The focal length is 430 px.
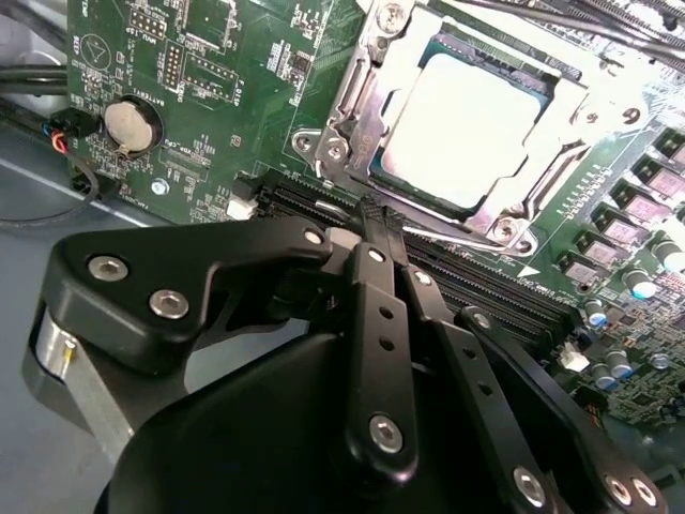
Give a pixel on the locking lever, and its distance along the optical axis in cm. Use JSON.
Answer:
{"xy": [448, 239], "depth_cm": 17.0}

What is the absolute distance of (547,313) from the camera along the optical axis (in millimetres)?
176

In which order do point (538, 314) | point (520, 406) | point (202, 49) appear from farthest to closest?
1. point (538, 314)
2. point (202, 49)
3. point (520, 406)

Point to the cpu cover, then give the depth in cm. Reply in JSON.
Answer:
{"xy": [353, 112], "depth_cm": 14.5}

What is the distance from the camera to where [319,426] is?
0.07m

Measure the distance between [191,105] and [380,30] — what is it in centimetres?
7.7

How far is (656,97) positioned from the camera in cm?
12.9

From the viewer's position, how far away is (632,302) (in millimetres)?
170

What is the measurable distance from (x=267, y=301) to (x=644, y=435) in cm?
21.0

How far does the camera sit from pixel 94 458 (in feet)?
0.38

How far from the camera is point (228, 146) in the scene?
0.17 metres

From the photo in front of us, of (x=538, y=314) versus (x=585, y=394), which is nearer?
(x=538, y=314)

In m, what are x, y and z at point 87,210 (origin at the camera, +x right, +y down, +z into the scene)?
(-0.110, -0.019, 0.182)

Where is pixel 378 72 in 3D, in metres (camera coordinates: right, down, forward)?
(0.012, -0.058, 0.136)

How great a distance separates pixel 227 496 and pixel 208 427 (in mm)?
10

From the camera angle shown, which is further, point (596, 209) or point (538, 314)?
point (538, 314)

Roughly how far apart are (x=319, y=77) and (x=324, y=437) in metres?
0.12

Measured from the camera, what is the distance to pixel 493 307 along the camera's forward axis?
0.594ft

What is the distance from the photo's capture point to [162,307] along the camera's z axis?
7.0cm
